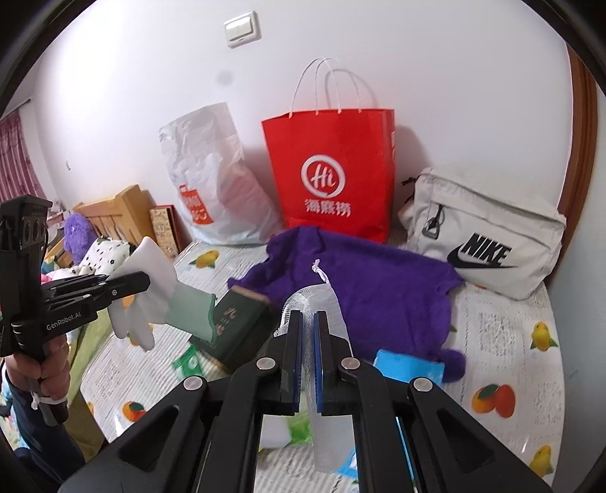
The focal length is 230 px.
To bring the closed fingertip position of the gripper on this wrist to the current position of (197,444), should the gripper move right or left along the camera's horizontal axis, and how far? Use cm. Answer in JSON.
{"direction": "left", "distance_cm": 3.0}

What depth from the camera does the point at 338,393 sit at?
6.4cm

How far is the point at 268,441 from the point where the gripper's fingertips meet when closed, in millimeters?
205

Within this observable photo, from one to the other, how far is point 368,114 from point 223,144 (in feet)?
0.890

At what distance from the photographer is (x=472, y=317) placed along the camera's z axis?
12.36 inches

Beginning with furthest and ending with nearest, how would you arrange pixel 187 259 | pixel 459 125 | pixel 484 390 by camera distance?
pixel 187 259 → pixel 459 125 → pixel 484 390

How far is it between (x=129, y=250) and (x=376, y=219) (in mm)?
1276

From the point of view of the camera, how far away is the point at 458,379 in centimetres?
24.3

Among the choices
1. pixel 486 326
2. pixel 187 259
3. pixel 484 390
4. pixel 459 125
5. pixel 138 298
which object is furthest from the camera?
pixel 187 259

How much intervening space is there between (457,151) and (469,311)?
327mm

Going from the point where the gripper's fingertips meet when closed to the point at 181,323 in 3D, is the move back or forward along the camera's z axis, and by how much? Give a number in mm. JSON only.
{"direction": "forward", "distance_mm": 76}

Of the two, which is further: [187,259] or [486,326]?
[187,259]

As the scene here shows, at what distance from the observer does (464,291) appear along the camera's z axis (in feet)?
1.166

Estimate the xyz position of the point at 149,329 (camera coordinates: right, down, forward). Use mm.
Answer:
(-164, 73, 192)

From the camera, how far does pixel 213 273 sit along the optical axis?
489 mm

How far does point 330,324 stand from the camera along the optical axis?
0.120 m

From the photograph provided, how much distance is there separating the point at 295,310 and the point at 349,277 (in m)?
0.316

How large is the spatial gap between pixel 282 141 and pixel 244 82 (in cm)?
23.8

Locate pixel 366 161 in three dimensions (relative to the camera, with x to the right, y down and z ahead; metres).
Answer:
(0.098, -0.161, 0.358)

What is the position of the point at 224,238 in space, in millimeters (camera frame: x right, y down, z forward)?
(-194, -46, 518)

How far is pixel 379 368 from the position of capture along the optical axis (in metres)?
0.237

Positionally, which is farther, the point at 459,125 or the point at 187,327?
the point at 459,125

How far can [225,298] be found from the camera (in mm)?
345

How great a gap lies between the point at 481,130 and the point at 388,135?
229 mm

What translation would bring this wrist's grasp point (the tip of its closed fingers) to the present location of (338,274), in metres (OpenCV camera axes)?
(0.056, -0.006, 0.303)

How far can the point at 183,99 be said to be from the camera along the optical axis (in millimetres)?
501

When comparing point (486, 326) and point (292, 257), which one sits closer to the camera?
point (486, 326)
